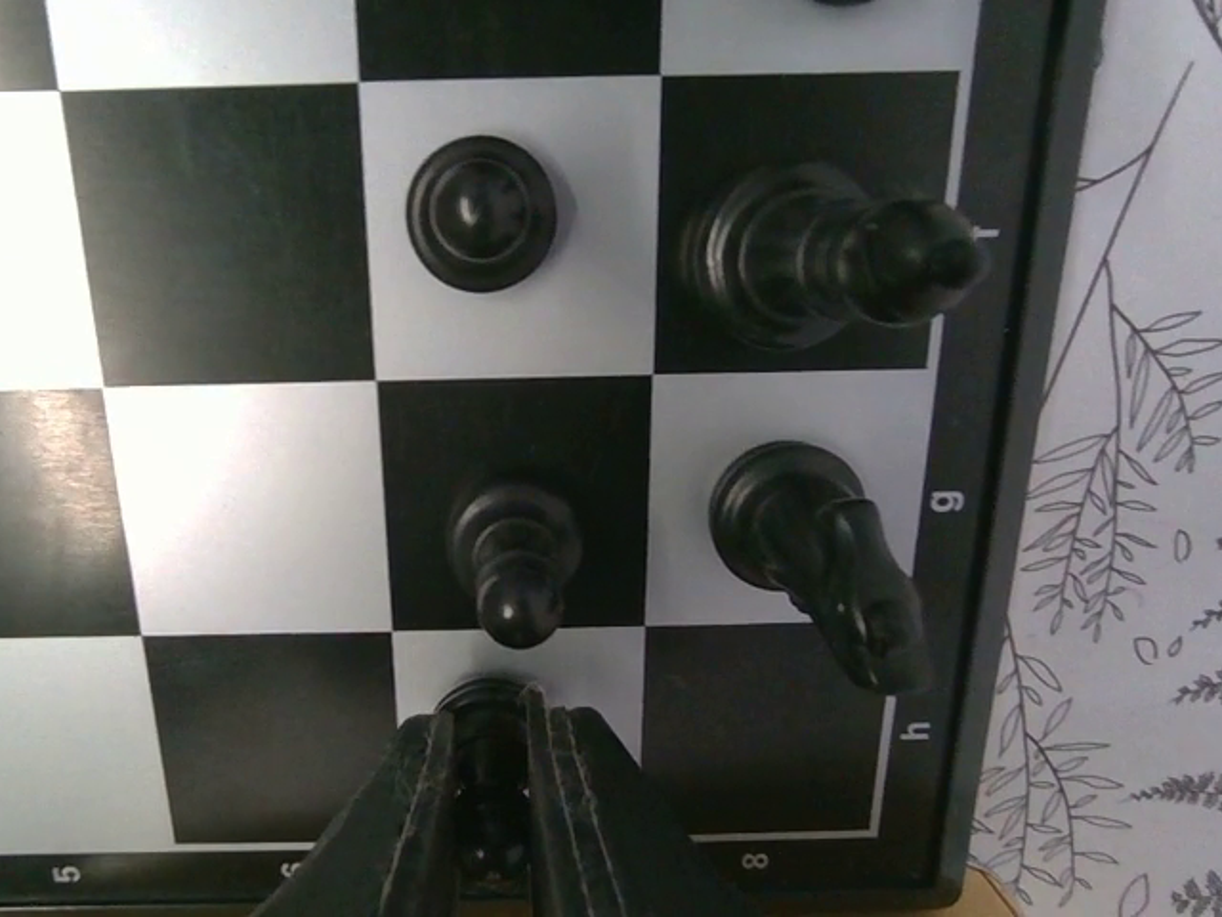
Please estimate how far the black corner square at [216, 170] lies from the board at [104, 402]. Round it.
0.03 m.
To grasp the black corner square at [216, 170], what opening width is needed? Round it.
0.03 m.
